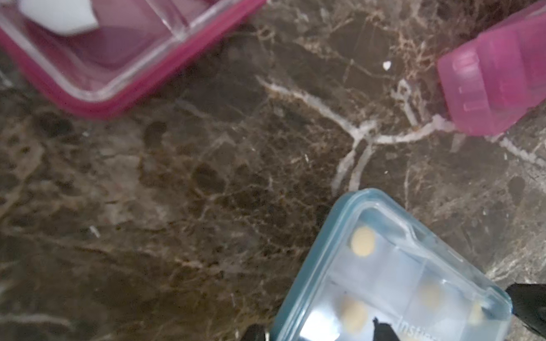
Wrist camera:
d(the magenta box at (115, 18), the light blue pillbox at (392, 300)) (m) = 0.133
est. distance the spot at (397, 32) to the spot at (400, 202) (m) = 0.070
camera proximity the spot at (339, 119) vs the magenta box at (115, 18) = magenta box at (115, 18)
